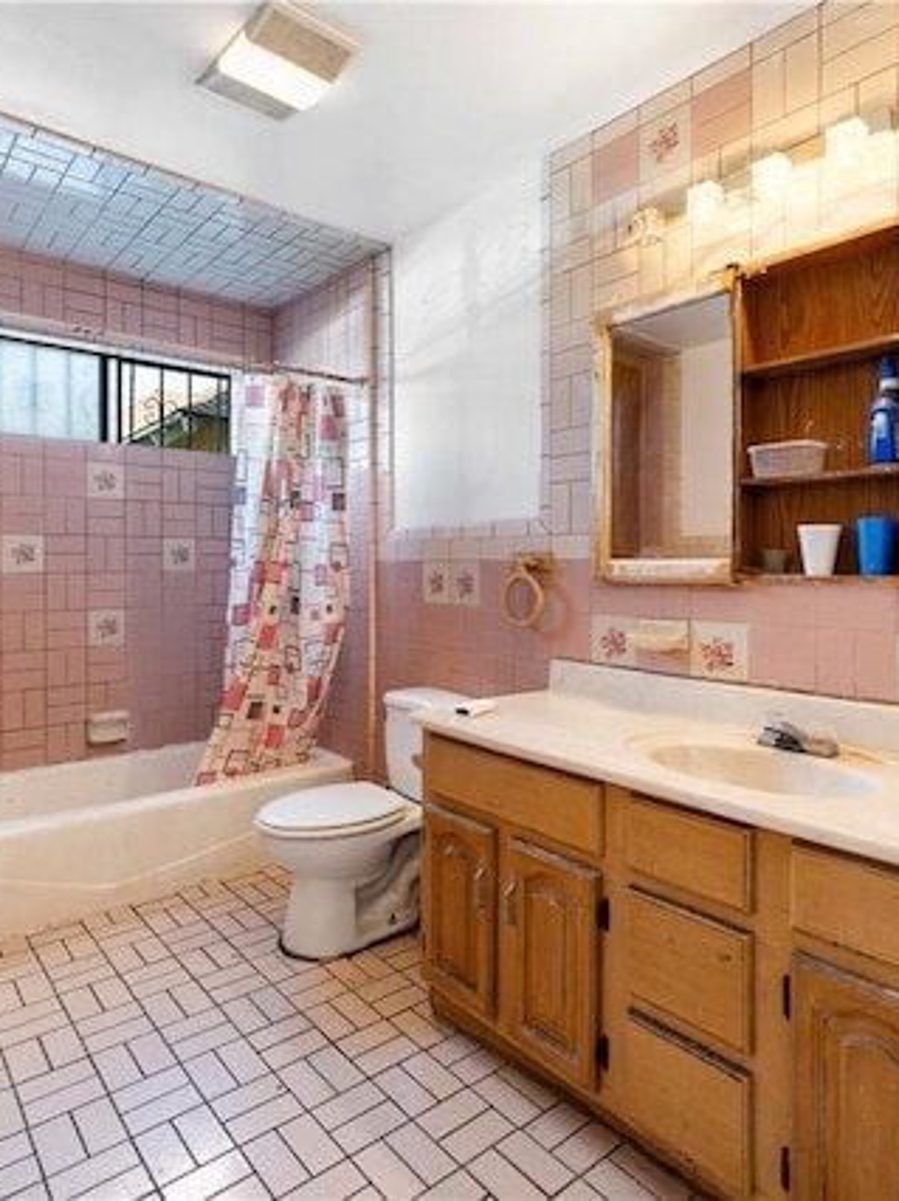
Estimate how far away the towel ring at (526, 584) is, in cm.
236.5
